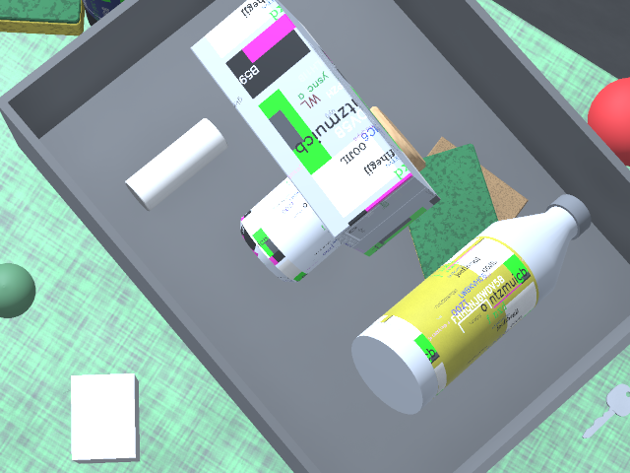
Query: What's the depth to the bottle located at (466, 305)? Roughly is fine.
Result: Around 960 millimeters
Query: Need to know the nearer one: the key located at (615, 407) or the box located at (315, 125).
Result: The box
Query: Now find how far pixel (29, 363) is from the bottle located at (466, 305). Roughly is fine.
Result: Around 335 millimeters
